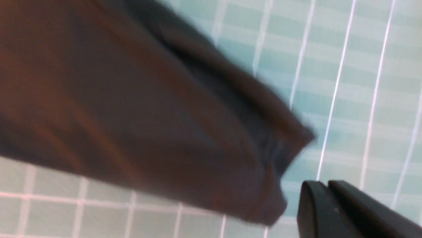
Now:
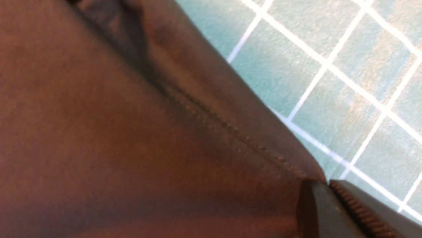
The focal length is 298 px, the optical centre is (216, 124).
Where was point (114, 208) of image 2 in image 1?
[28, 18]
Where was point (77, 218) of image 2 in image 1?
[12, 32]
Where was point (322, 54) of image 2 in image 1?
out of view
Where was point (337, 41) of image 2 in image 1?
out of view
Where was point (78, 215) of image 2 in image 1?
[11, 30]
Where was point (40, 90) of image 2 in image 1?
out of view
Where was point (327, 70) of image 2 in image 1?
out of view
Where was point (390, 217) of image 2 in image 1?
on the gripper
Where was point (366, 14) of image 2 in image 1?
out of view
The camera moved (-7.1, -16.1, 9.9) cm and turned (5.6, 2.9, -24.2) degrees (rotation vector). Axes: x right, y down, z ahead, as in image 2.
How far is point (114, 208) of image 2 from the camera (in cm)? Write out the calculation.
In image 1: (28, 18)
Lens distortion: small
With the camera's turn undone = (28, 18) rotated by (-5.6, -2.9, 24.2) degrees = (69, -23)
Parallax in y = -23 - 208 = -231 px
Pixels from centre = -23 - 124 = -147 px
Depth = (focal length * move down - pixels from centre * move ahead) / parallax = (298 * (-16.1) - (-147) * 9.9) / (-231) = (-4797.8 - (-1455.3)) / (-231) = -3342.5 / (-231) = 14.5 cm
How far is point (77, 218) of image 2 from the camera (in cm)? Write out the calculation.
In image 1: (12, 32)
Lens distortion: small
With the camera's turn undone = (12, 32) rotated by (-5.6, -2.9, 24.2) degrees = (48, -17)
Parallax in y = -17 - 218 = -235 px
Pixels from centre = -17 - 124 = -141 px
Depth = (focal length * move down - pixels from centre * move ahead) / parallax = (298 * (-16.1) - (-141) * 9.9) / (-235) = (-4797.8 - (-1395.9)) / (-235) = -3401.9 / (-235) = 14.5 cm
